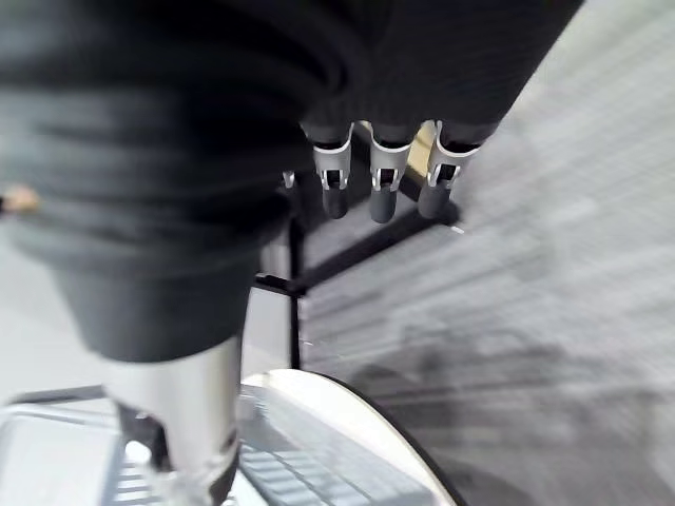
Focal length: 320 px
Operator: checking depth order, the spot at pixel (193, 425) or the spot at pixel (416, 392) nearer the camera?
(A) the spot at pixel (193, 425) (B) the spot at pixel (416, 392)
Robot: A
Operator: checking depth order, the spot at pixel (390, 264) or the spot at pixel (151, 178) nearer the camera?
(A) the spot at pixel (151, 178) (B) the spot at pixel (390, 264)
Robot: A
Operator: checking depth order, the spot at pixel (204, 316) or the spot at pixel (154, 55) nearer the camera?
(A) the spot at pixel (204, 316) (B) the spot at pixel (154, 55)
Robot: B
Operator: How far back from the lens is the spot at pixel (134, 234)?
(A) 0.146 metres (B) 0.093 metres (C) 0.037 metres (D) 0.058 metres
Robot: D
